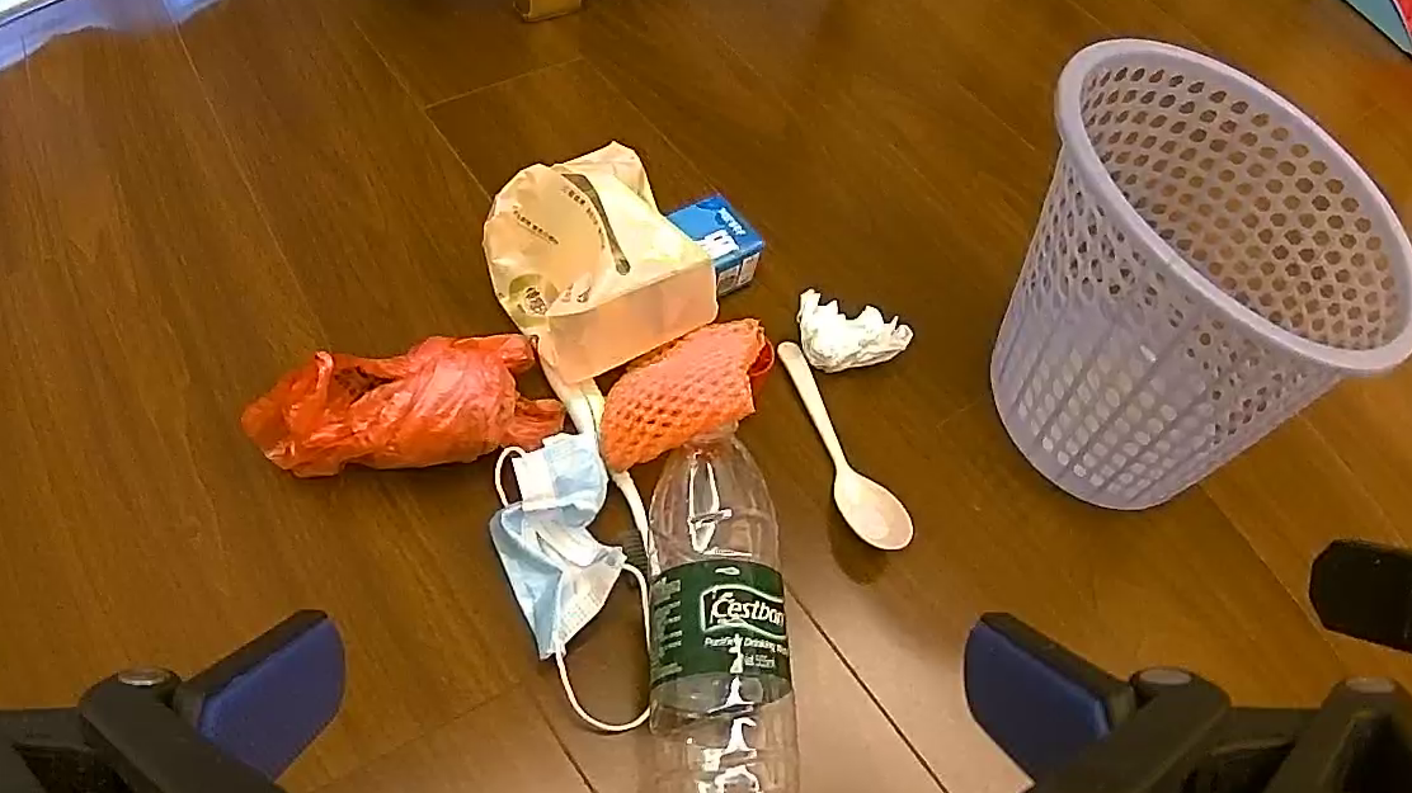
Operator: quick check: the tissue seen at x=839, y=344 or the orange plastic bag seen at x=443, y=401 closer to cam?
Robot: the orange plastic bag
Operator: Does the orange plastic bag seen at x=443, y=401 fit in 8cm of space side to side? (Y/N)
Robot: Y
